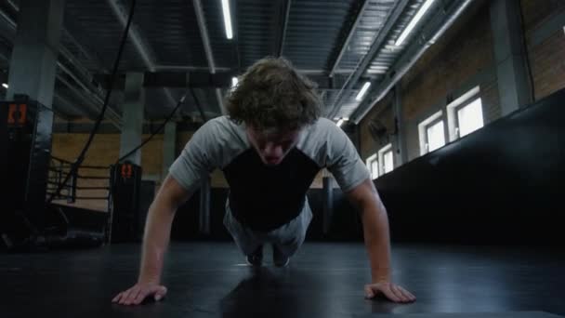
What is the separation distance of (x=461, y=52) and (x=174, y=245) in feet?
16.6

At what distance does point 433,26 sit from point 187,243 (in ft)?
16.1

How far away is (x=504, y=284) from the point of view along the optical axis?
1381mm

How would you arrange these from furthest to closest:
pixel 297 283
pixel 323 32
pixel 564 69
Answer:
pixel 323 32 → pixel 564 69 → pixel 297 283

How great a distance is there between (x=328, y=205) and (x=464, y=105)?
301 centimetres

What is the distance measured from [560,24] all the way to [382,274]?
3.95 m

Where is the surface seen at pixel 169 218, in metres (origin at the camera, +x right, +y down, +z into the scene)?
(-0.35, 0.19, 1.14)

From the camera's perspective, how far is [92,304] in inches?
40.9

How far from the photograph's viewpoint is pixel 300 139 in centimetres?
128

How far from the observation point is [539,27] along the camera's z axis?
13.1 feet

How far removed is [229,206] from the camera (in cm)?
181

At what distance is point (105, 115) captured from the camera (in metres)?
9.63

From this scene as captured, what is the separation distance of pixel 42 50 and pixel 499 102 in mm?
5244

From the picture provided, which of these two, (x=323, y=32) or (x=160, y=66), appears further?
(x=160, y=66)

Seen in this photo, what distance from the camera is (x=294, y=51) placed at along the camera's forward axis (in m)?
6.41

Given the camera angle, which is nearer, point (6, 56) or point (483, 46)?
point (483, 46)

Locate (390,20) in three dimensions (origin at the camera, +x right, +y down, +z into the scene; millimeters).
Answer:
(1512, -1928, 5137)

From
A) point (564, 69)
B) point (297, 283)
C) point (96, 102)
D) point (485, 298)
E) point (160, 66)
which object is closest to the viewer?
point (485, 298)

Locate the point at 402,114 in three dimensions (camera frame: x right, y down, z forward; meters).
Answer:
(2.45, -0.90, 7.47)

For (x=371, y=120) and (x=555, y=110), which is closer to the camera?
(x=555, y=110)

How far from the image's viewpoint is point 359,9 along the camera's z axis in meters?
5.12

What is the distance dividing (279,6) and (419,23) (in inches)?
88.7

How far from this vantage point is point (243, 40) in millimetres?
5992
